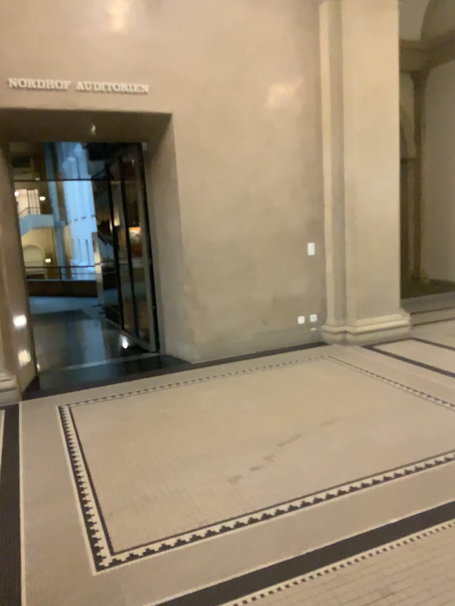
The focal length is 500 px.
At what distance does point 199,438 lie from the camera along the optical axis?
11.9 ft

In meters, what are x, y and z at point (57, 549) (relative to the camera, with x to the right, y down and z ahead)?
(-0.83, 1.23, 2.44)

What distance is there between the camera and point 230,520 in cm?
261

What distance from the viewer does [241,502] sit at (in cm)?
277

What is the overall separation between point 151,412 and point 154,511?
1.51 m

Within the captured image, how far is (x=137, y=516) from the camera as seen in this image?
8.80 ft

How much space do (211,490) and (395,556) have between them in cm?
108

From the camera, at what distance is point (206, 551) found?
2373mm

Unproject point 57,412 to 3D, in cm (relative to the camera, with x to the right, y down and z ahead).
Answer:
(-145, 99, 429)

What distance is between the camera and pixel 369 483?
9.52 feet

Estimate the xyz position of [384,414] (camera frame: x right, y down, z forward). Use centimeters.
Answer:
(121, 90, 383)

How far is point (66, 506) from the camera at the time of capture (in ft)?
9.22

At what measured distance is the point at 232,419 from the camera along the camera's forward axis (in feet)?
13.0

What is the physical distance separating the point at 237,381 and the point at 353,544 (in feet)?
8.57

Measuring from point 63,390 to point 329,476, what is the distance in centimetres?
295

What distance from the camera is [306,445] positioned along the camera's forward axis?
11.2ft
